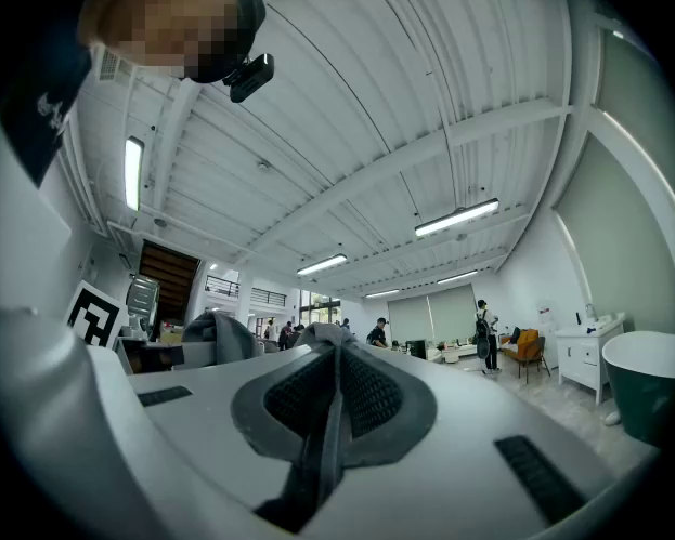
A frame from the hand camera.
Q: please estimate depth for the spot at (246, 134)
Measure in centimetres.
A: 114.3 centimetres
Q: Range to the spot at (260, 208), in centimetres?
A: 210.7 centimetres
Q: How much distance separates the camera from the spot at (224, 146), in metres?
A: 1.206 metres
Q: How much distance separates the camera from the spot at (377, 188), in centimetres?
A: 185.3 centimetres
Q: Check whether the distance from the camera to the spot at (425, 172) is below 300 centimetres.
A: Yes
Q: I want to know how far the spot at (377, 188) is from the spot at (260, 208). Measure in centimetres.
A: 160.5 centimetres
